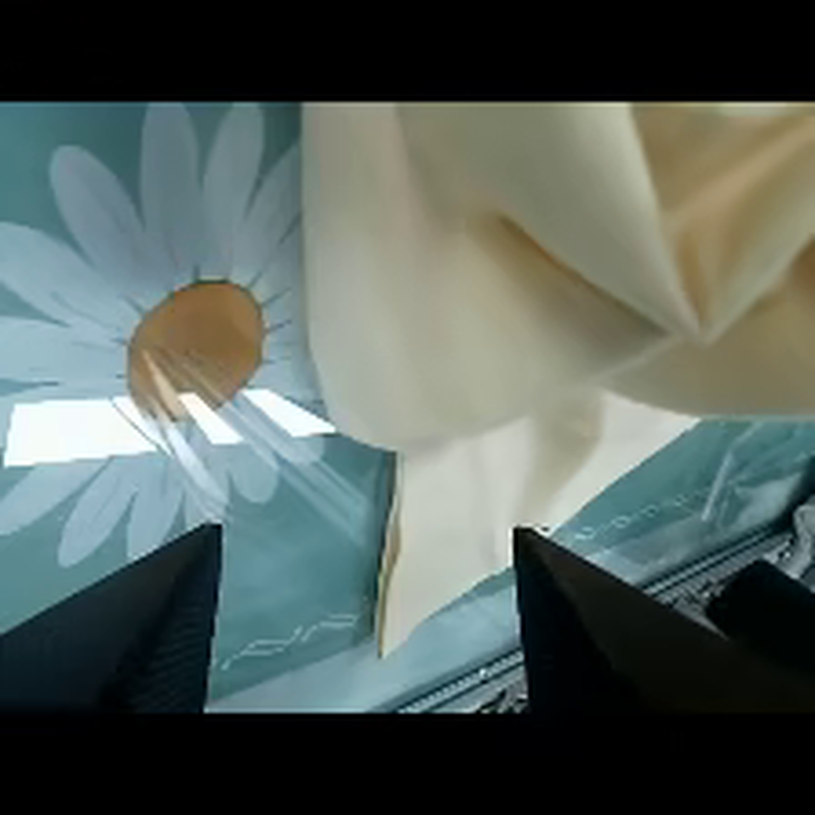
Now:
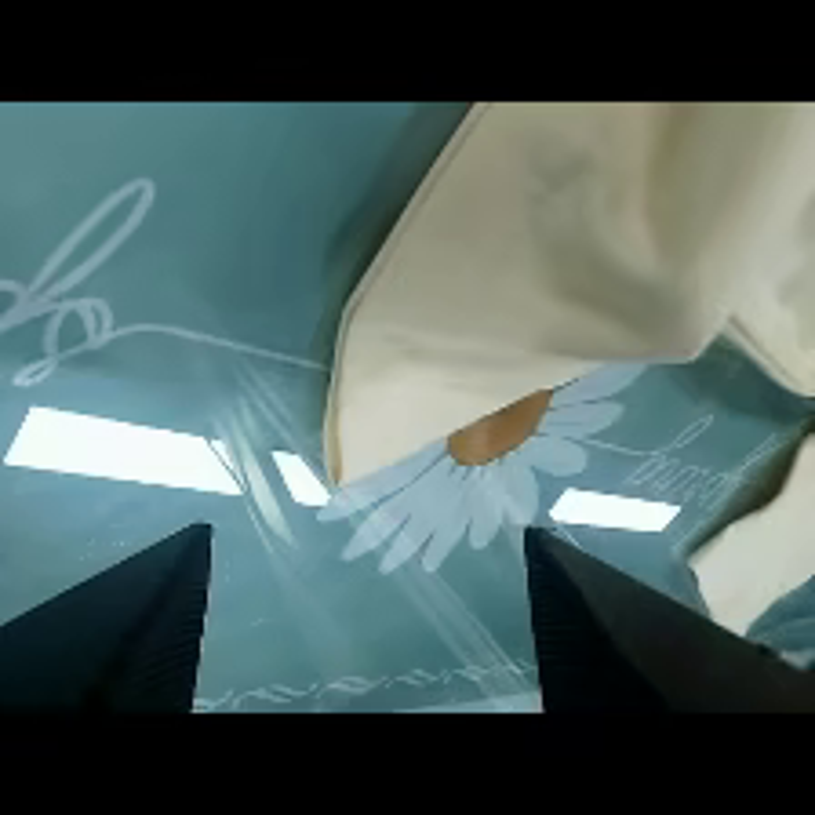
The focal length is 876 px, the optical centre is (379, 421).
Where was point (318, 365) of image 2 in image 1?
out of view
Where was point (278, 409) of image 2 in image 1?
out of view
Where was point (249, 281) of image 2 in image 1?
out of view
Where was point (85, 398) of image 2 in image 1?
out of view
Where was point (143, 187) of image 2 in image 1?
out of view
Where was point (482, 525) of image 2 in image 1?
[251, 477]
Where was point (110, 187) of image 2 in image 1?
out of view
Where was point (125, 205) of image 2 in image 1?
out of view
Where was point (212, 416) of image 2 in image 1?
out of view
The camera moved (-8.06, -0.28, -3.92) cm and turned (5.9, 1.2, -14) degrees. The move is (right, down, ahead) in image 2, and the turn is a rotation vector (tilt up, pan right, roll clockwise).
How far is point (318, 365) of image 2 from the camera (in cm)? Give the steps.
In image 1: out of view, so can't triangulate
Estimated depth ~ 20.1 cm
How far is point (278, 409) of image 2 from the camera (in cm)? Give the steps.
In image 1: out of view, so can't triangulate
Estimated depth ~ 20.2 cm
